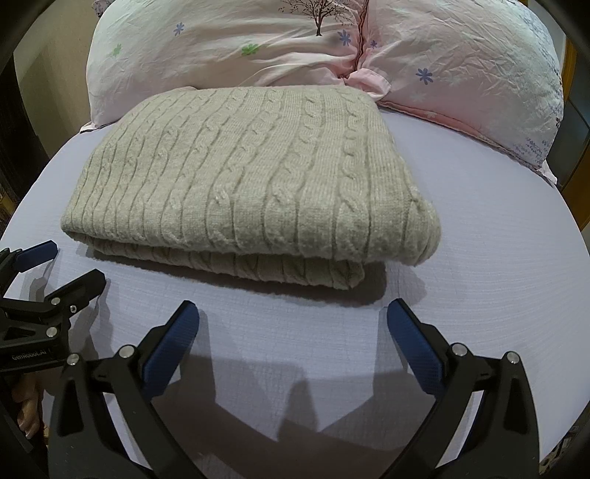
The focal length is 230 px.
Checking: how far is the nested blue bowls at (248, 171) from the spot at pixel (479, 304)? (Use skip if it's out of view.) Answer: skip
